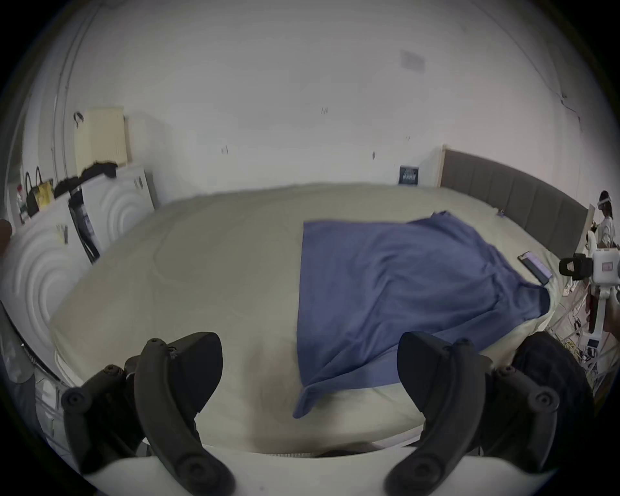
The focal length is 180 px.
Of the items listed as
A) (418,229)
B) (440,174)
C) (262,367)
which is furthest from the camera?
(440,174)

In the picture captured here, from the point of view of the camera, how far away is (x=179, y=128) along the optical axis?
0.836 meters

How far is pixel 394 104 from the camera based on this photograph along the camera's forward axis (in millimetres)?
906

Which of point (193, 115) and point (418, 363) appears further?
point (193, 115)

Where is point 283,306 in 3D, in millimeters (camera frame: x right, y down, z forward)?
(-47, 100, 307)

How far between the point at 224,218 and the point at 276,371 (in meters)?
0.593

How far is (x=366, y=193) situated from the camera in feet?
2.865

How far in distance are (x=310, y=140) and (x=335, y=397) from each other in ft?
3.942

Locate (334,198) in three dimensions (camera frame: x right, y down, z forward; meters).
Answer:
(0.108, -0.221, 0.787)

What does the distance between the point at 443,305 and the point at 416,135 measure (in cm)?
131.0

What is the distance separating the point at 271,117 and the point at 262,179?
0.406 m

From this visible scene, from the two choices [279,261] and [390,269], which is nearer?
[390,269]

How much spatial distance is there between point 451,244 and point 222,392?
0.633 m

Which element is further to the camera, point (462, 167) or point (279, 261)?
point (462, 167)

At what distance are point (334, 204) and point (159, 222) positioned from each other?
817 millimetres

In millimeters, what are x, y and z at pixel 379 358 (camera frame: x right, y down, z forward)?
(94, 150, 211)

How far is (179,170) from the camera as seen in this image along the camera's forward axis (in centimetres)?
98.5

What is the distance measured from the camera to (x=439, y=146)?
1.069m

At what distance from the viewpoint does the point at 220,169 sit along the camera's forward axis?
3.405 ft

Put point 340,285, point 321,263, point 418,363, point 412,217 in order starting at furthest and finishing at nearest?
point 412,217, point 321,263, point 340,285, point 418,363

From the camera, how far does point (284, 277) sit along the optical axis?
0.370 metres

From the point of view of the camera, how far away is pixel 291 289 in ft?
1.115

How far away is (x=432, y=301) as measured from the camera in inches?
11.24
